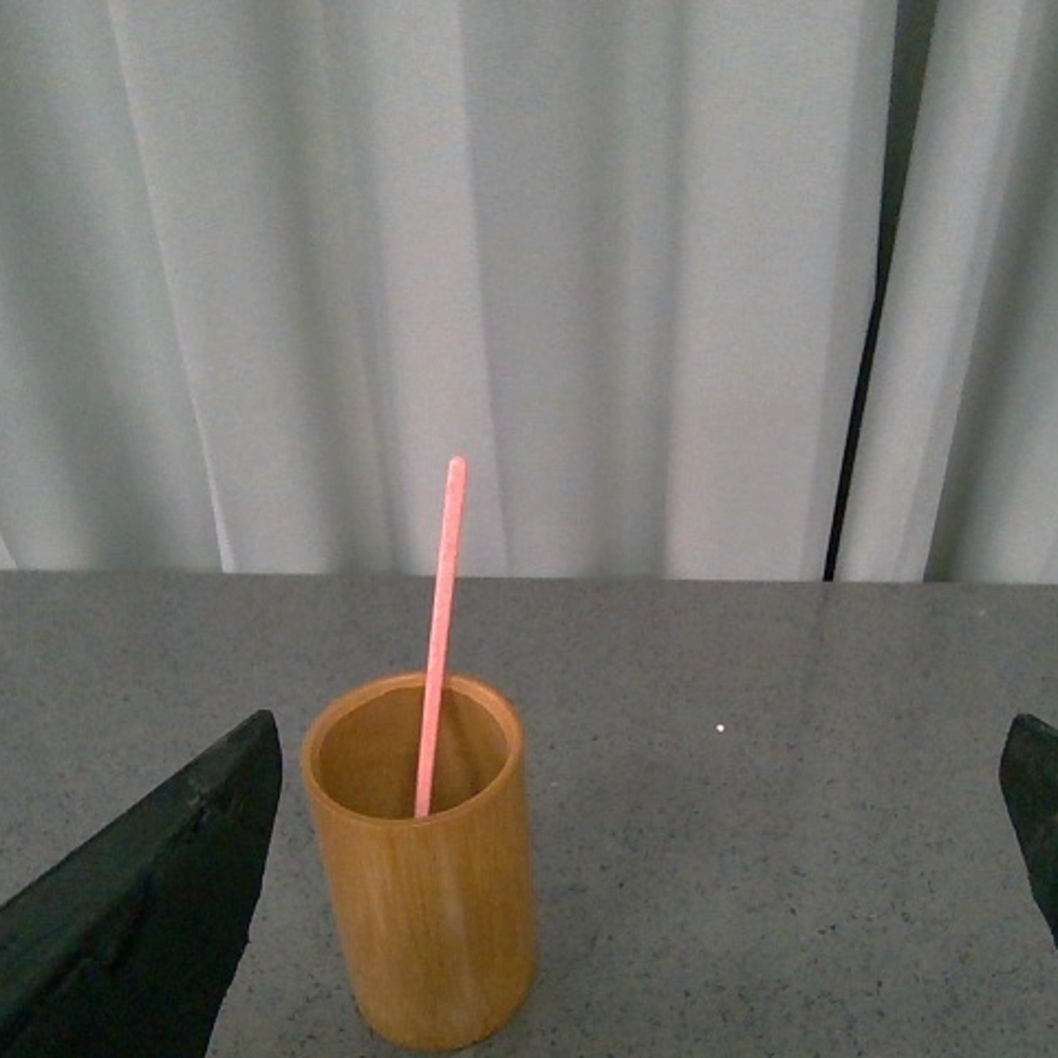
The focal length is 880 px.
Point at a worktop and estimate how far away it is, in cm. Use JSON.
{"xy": [794, 772], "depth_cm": 48.5}
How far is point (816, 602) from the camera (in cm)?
62.8
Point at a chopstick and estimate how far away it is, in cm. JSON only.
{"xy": [439, 618], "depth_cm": 34.3}
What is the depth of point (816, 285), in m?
0.542
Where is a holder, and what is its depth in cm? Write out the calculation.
Position in the image: (424, 882)
Edges: (324, 867), (531, 854)
Span in the image = sqrt((531 - 324)^2 + (867 - 854)^2) = 207 px
Real span: about 7.6 cm
Distance = focal length * real span / span in the image = 880 * 7.6 / 207 = 32.3 cm
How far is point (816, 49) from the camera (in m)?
0.476
